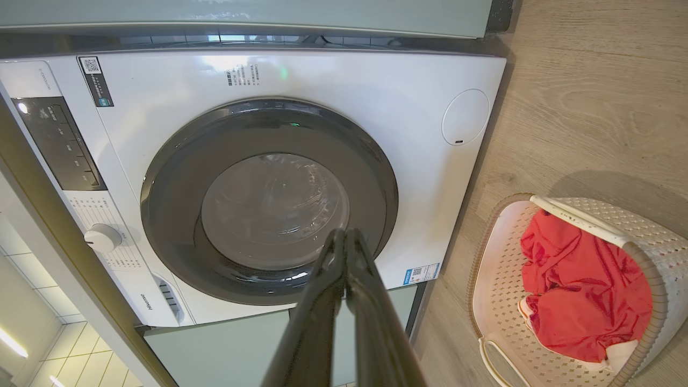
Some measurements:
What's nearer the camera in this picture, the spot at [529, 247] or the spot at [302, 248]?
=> the spot at [529, 247]
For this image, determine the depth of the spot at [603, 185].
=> 15.2 inches
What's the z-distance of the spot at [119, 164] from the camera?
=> 17.0 inches
